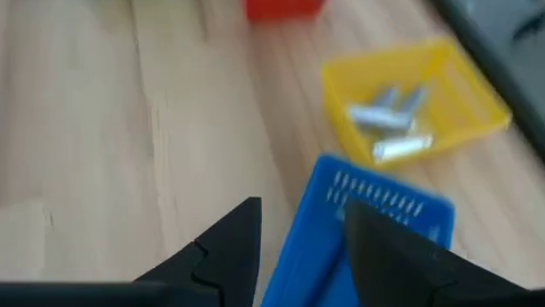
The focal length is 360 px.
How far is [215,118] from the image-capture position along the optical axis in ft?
1.197

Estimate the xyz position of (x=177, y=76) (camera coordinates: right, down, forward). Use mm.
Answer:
(-101, -82, 387)

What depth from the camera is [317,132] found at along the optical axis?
368 millimetres

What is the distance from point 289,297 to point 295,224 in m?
0.069

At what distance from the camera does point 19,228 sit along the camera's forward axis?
11.62 inches

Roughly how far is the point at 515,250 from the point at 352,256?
0.311 meters

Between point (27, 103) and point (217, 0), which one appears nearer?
point (27, 103)

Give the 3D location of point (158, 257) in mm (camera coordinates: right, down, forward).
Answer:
(-92, 84, 294)

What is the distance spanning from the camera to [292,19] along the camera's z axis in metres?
0.443

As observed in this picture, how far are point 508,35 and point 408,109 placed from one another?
1.822 m

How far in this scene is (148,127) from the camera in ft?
1.159

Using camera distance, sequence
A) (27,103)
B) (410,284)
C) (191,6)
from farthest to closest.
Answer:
(191,6) > (27,103) > (410,284)

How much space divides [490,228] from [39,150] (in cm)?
42.4

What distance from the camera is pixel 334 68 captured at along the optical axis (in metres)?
0.345

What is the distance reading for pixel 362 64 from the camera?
13.97 inches

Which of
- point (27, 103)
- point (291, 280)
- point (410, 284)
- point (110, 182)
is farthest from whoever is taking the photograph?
point (27, 103)

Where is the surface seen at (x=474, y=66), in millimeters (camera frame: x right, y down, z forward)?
(246, -106, 434)

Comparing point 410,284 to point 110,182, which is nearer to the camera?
point 410,284

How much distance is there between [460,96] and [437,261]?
0.353m

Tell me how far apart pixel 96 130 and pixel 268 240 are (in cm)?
19.4

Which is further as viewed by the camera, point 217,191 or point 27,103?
point 27,103

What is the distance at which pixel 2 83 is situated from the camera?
1.192 feet

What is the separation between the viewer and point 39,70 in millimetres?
374
